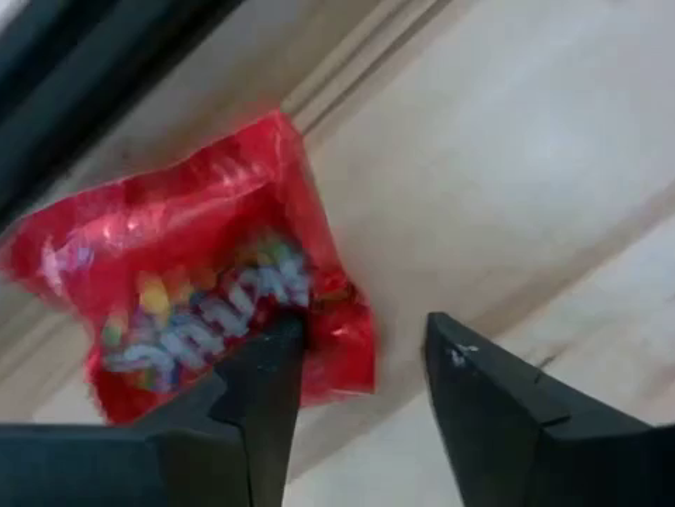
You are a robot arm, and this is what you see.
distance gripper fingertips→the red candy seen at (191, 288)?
About 1.7 inches straight-line.
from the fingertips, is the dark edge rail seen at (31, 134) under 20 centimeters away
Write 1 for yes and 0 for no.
1
